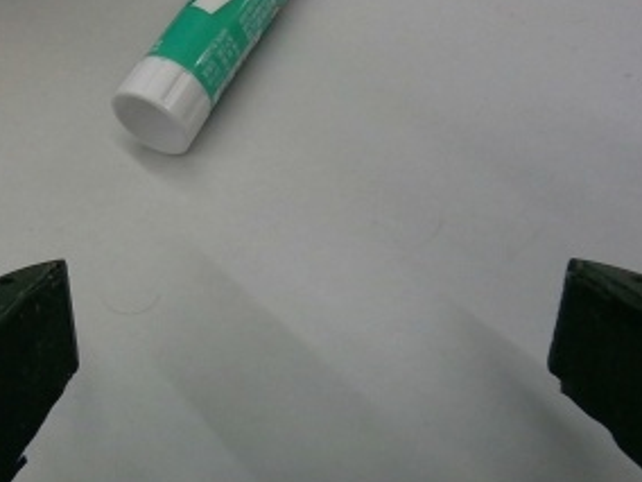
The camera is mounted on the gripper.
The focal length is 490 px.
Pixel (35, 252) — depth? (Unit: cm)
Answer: 13.1
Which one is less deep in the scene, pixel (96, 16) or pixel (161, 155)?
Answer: pixel (161, 155)
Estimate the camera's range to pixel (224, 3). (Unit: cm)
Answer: 14.5
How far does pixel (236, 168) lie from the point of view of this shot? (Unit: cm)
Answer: 14.5
